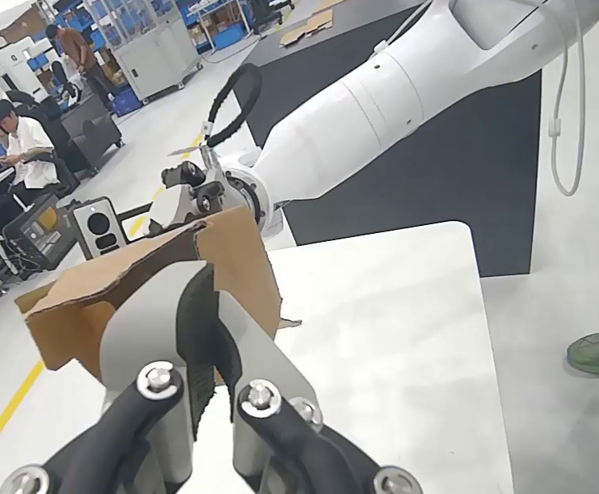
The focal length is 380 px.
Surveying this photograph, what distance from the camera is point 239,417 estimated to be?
80mm

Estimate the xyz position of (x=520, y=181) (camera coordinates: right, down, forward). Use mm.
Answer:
(613, -179, 1229)

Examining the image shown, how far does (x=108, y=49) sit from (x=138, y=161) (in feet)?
7.820

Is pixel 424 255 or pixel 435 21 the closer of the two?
pixel 435 21

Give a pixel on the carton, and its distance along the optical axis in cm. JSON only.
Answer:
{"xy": [235, 262], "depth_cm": 19.5}

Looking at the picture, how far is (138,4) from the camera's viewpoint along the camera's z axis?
15.841ft

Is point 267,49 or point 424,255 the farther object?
point 267,49

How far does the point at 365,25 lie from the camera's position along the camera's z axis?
99.6 centimetres

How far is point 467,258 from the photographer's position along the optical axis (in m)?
0.634

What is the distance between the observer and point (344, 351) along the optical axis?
1.872ft

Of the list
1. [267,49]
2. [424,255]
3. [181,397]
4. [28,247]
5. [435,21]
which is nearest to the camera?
[181,397]

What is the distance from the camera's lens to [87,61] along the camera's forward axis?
4.402 meters

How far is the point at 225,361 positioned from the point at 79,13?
254.00 inches

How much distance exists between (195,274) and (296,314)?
1.822ft

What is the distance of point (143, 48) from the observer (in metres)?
4.877

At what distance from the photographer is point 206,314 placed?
11.4 centimetres

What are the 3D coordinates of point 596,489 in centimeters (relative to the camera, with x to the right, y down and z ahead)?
(69.5, 55.8, 91.5)

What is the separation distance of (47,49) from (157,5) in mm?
1592
